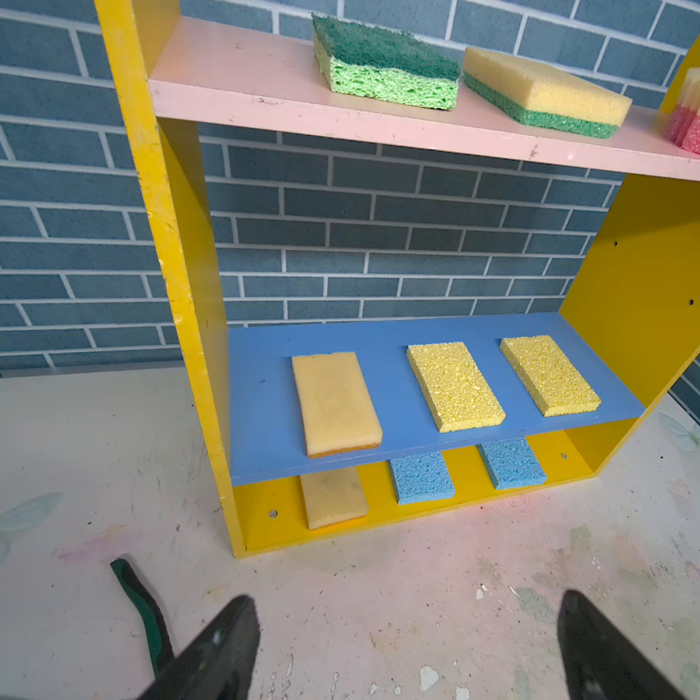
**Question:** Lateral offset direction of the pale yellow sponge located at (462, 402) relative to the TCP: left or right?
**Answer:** Right for the pale yellow sponge located at (462, 402).

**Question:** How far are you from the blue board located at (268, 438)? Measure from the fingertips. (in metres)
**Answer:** Close to 0.307 m.

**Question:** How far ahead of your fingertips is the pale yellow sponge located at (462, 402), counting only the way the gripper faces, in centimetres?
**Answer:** 31.2 cm from the fingertips.

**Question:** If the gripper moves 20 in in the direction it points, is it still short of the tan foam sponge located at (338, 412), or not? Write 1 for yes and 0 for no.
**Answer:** 0

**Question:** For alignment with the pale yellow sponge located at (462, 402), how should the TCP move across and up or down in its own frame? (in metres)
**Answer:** It's 0.070 m to the right and 0.123 m down.

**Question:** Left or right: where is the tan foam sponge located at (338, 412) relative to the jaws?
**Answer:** Easy: left.

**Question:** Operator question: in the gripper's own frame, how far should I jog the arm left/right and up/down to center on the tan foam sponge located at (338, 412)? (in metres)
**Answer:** The in-plane displacement from the gripper axis to the tan foam sponge located at (338, 412) amounts to 0.059 m to the left and 0.108 m down.

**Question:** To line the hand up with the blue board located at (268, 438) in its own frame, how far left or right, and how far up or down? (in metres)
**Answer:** To line the gripper up with the blue board located at (268, 438) in its own frame, it should move 0.124 m to the left and 0.125 m down.

